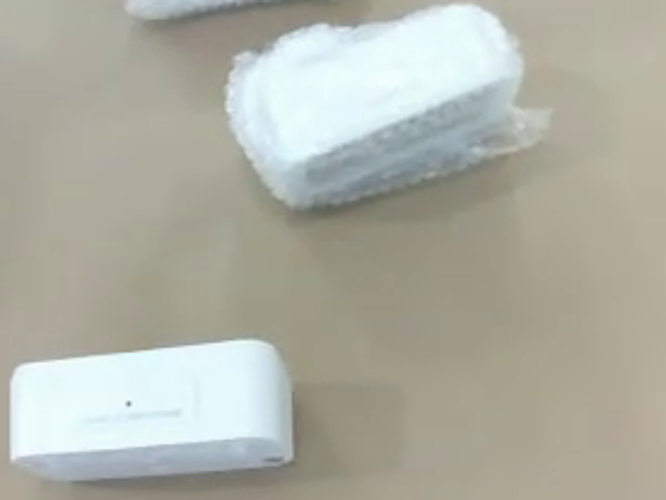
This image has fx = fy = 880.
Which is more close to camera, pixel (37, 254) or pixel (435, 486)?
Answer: pixel (435, 486)
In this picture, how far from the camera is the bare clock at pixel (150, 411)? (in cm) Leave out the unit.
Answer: 39.0
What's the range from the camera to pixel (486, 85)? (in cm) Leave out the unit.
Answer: 45.0
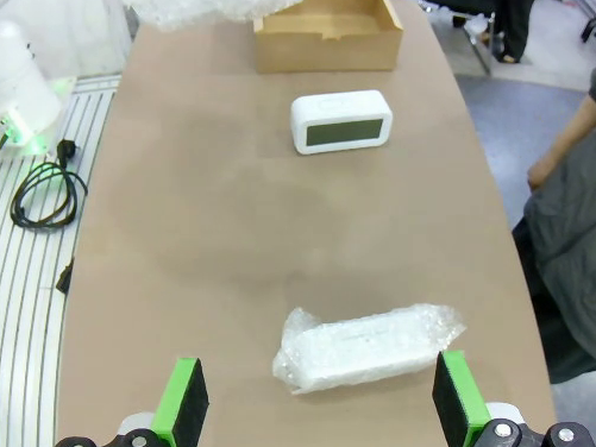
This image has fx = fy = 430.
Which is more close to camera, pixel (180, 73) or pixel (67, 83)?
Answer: pixel (180, 73)
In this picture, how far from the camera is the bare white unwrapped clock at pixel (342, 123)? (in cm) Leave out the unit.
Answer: 57.6
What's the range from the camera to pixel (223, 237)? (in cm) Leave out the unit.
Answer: 54.6
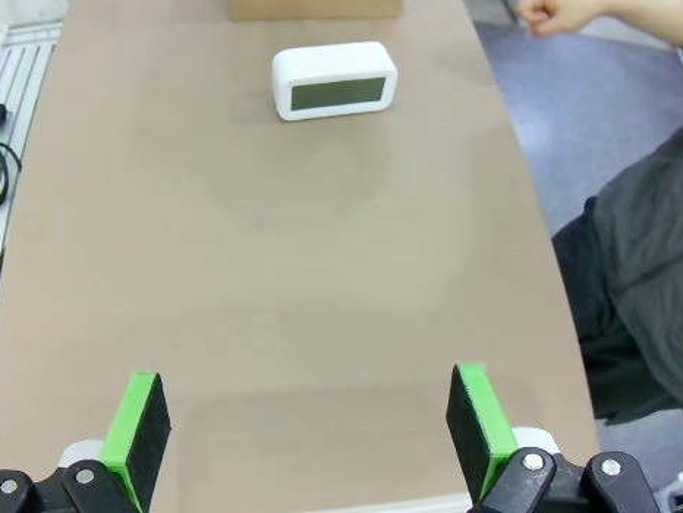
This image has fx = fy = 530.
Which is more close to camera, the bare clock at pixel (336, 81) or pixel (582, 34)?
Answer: bare clock at pixel (336, 81)
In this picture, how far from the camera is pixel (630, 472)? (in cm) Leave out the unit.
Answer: 9.1
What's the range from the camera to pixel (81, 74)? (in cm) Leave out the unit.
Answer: 60.3
